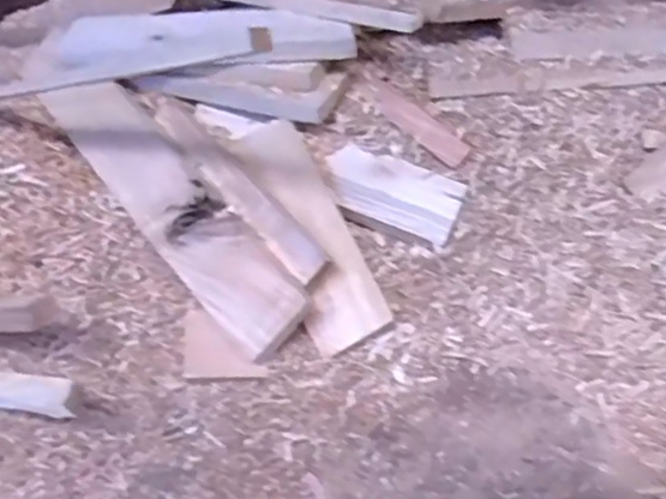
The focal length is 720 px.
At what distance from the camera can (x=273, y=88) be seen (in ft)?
2.330

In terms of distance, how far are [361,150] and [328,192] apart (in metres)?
0.063

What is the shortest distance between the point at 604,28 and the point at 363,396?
44.4 centimetres

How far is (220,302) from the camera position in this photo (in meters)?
0.628

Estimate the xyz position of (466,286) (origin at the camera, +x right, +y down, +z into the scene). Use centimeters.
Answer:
(12.1, 3.3, 65.8)

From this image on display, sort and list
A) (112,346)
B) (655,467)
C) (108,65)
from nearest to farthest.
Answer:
(655,467) < (112,346) < (108,65)

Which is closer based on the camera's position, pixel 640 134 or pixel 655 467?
pixel 655 467

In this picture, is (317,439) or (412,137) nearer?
(317,439)

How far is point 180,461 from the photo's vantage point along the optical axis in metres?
0.587

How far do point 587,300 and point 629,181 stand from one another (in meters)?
0.143

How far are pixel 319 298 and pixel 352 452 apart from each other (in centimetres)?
13.9

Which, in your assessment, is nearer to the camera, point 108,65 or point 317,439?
point 317,439

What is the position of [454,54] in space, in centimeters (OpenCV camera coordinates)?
(12.4, -19.9, 73.9)

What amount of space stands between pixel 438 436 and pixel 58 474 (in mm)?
307

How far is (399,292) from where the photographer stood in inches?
26.31

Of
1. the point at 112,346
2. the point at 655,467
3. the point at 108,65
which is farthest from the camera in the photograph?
the point at 108,65

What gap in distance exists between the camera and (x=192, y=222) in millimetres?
661

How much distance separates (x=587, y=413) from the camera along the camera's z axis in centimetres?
60.1

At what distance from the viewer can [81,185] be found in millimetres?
710

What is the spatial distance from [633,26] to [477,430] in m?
0.443

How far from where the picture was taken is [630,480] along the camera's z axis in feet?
1.855

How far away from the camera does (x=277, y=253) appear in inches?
24.98

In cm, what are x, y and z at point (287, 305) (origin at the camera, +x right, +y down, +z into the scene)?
(-3.8, 4.6, 59.9)
